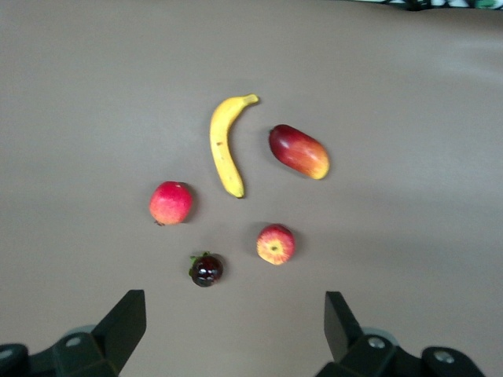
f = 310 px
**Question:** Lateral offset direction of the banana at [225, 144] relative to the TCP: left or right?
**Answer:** Left.

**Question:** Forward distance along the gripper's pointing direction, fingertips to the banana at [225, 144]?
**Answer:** 39.8 cm.

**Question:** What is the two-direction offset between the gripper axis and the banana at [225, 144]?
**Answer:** Left 4.1 cm, up 11.3 cm.

